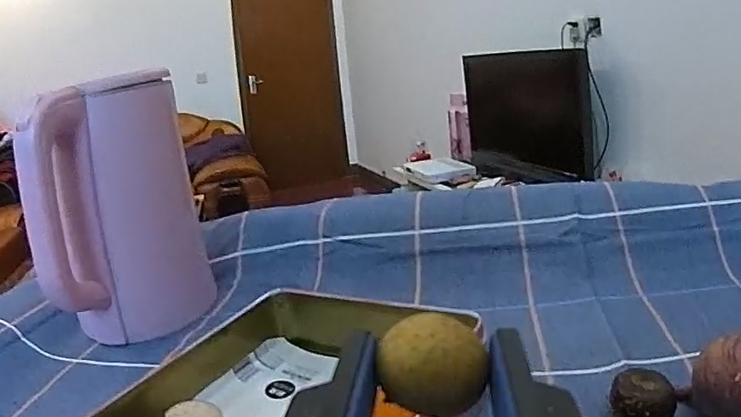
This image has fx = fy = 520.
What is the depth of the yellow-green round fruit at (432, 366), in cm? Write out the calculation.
Physical size ≈ 2.3 cm
Opposite edges: (432, 312), (432, 416)
Apparent size = 416 - 312 = 104 px
Distance from the camera = focal length * physical size / apparent size = 520 * 2.3 / 104 = 11.5 cm
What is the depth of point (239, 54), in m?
3.97
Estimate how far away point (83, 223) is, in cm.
33.7
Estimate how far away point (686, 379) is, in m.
0.27
